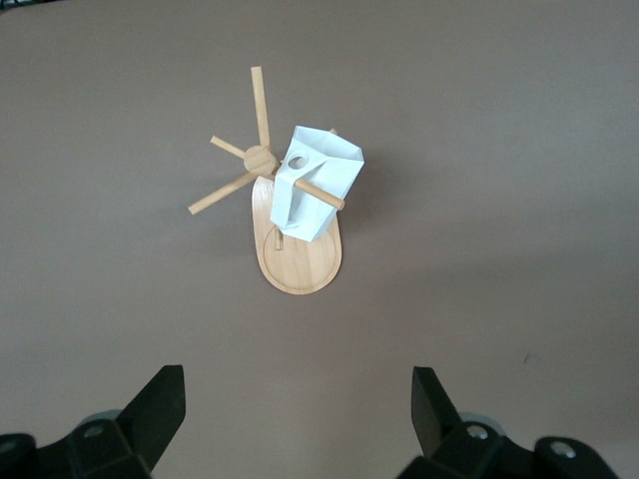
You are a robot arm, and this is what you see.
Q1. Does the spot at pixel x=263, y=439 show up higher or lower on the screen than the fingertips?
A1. lower

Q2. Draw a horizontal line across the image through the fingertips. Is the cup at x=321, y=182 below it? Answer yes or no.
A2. no

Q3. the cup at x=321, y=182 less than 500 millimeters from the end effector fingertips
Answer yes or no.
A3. yes

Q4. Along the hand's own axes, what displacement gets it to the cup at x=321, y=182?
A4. 9 millimeters to the right / 103 millimeters up / 227 millimeters forward

